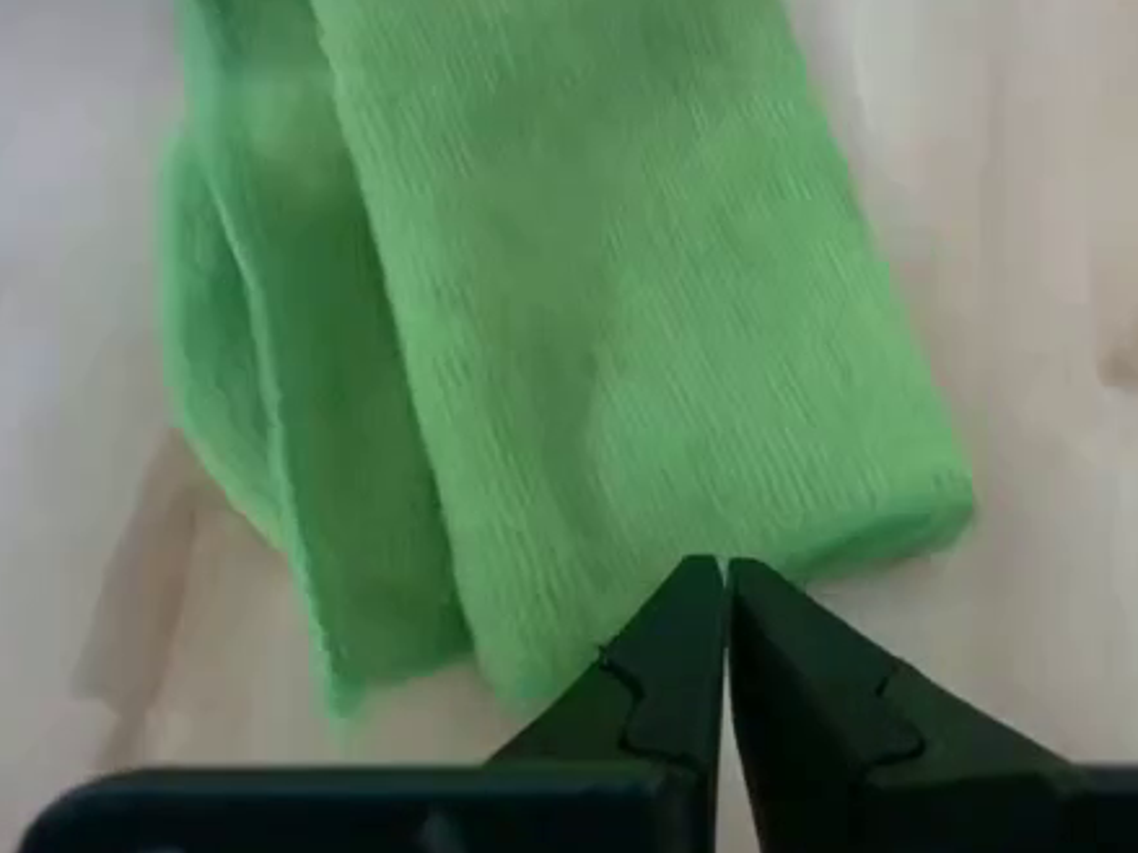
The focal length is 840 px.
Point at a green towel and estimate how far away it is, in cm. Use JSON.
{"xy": [545, 364], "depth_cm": 12.1}
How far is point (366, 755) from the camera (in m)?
0.11
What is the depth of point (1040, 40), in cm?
18.1
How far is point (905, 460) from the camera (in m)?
0.12
